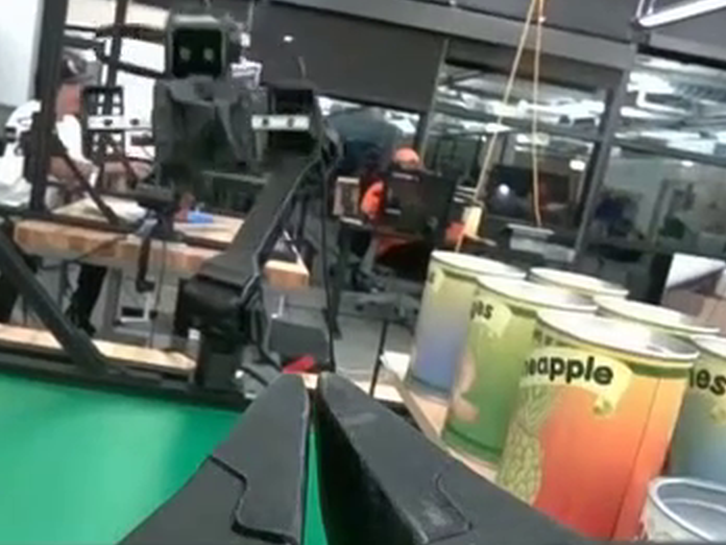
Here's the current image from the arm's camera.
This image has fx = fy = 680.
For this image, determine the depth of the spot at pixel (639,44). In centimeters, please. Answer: 501.0 cm from the camera.
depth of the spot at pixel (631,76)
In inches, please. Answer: Somewhere near 198.1 in.
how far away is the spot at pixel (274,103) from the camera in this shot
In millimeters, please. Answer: That's 541 mm.
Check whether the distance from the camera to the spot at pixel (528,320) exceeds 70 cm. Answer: No.
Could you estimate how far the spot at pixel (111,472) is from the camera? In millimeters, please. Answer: It's roughly 571 mm from the lens.
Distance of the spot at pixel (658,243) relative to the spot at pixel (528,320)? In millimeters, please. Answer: I'd say 5206 mm.
